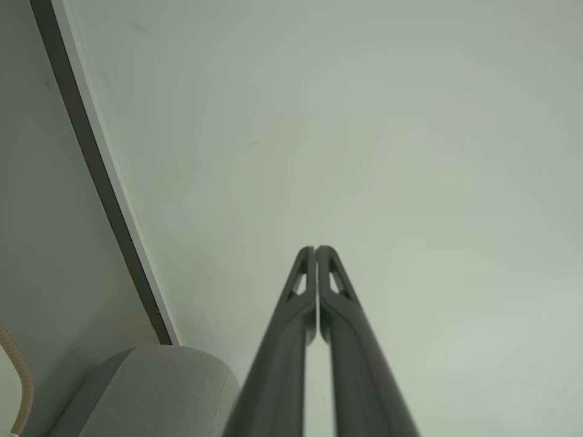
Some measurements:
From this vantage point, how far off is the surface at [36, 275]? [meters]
0.559 metres
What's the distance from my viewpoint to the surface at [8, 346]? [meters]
0.354 metres
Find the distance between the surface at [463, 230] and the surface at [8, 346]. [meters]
0.829 metres
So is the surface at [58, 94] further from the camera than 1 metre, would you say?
no
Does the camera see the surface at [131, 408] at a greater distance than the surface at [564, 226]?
no
